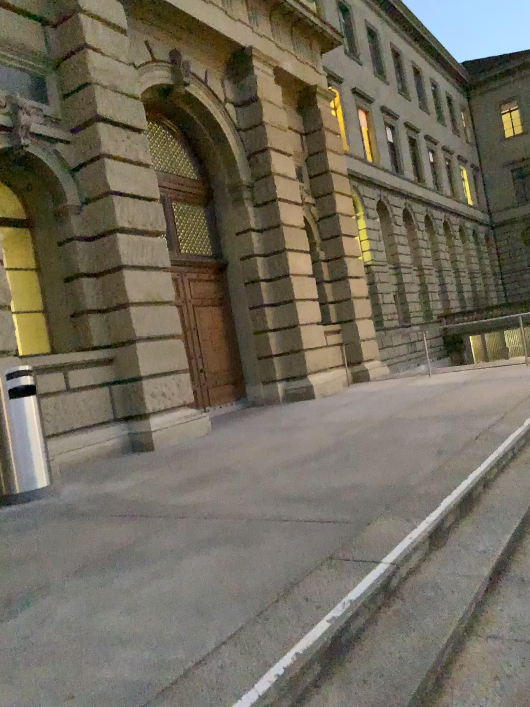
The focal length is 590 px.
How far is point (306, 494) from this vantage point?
13.3ft

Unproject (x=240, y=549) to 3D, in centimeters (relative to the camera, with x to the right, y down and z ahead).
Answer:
(-13, 109, 313)

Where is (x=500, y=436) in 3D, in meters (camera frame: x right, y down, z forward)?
(1.91, 0.73, 4.75)

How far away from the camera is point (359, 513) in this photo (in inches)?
134

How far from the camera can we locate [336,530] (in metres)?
3.19

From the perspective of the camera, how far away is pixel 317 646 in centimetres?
205

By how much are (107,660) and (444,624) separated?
1.28 metres

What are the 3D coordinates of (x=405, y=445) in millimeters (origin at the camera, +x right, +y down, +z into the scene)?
(1186, 825, 4906)

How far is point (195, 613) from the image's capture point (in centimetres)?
241

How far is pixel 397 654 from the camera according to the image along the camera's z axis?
2.13m

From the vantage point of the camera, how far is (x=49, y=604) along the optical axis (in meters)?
2.74

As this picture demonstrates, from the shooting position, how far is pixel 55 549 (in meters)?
3.67

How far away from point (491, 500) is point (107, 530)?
98.6 inches

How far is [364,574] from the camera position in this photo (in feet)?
8.32
